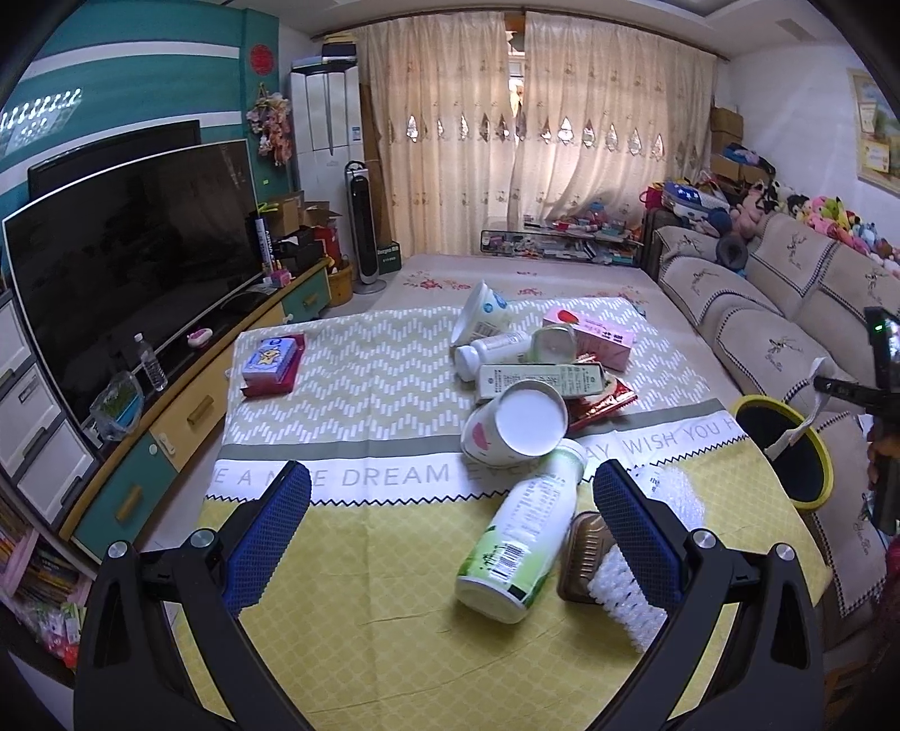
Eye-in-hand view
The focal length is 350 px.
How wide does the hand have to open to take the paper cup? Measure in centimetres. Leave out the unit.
5.1
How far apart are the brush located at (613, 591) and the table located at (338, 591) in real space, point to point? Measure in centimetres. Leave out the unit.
18.4
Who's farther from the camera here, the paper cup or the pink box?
pink box
